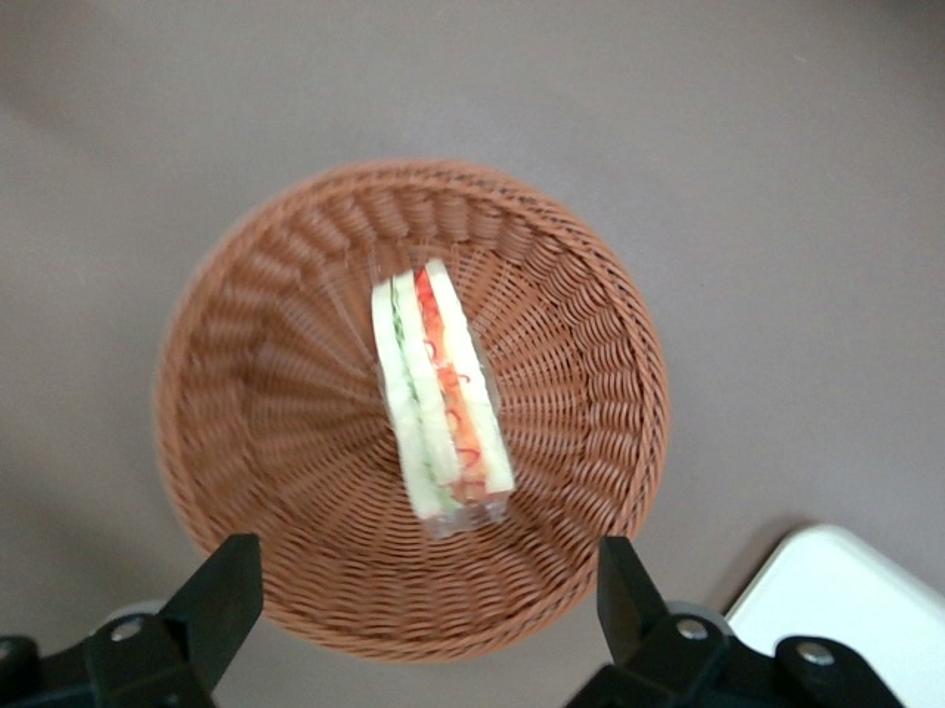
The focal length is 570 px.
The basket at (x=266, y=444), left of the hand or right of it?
Left
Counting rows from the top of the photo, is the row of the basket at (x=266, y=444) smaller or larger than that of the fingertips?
Smaller
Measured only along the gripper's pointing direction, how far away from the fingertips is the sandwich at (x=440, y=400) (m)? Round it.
0.11m
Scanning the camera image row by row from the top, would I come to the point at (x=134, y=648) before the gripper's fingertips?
No
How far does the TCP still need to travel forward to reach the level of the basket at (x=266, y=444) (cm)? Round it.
20cm
